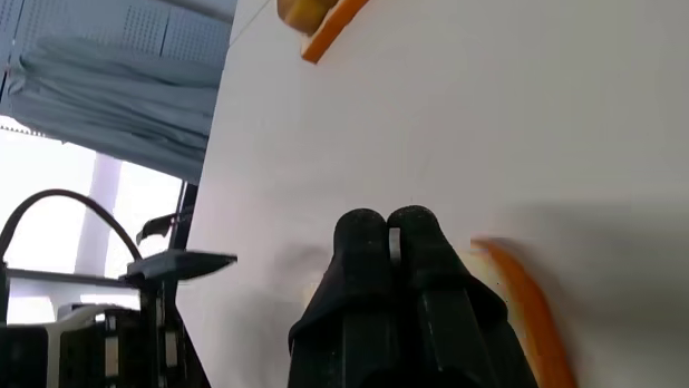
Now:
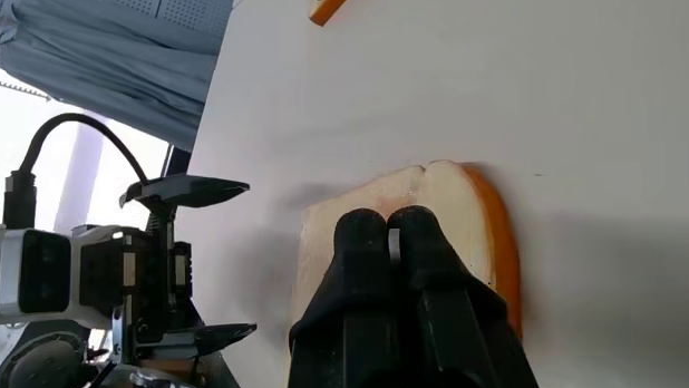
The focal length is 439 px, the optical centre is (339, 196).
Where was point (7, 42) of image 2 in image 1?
[16, 93]
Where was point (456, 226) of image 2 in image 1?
hidden
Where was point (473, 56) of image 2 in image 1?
[490, 99]
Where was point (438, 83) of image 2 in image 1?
[449, 131]
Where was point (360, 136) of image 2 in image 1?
[362, 192]
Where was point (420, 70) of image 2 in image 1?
[427, 116]
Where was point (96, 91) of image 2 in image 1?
[105, 134]
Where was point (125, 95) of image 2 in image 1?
[134, 135]
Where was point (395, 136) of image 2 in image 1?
[402, 195]
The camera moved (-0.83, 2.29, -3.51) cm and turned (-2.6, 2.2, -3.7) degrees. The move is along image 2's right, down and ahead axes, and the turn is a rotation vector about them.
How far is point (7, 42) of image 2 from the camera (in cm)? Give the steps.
In image 1: (16, 93)
Lens distortion: too large to triangulate
Depth by eye: about 126.5 cm
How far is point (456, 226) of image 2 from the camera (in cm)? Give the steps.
In image 1: hidden, so can't triangulate
Depth by eye: about 15.5 cm
